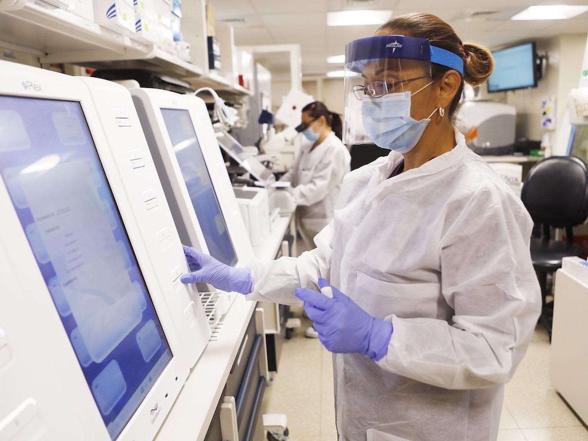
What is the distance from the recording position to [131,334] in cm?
84

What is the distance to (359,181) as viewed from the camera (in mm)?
1254

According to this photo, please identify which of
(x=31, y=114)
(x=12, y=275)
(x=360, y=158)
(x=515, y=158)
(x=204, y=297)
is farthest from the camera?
(x=515, y=158)

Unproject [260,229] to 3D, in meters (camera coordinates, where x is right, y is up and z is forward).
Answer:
(-0.15, -0.04, 2.12)

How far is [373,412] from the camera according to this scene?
43.1 inches

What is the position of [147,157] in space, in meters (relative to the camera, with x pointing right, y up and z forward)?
(-0.32, 0.14, 1.05)

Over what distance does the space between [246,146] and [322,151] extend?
107 cm

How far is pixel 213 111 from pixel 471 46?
161cm

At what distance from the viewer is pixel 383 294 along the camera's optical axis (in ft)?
3.31

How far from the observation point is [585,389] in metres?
2.04

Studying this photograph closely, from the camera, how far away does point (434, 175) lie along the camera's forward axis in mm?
1014

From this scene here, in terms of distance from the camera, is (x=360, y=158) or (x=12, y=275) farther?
(x=360, y=158)

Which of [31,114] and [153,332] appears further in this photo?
[153,332]

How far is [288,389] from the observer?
8.35ft

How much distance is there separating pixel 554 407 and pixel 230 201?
1.92 meters

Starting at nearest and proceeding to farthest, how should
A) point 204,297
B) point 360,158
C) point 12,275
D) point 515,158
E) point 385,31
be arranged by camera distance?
point 12,275 → point 385,31 → point 204,297 → point 360,158 → point 515,158

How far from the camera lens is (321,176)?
11.1 feet

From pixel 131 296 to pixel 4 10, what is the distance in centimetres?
62

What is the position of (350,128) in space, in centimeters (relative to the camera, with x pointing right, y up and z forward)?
(15, 25, 124)

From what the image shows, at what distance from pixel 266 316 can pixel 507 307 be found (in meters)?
1.75

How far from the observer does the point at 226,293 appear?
4.39 ft

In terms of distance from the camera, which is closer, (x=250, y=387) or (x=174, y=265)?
(x=174, y=265)

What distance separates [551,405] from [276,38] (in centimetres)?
523
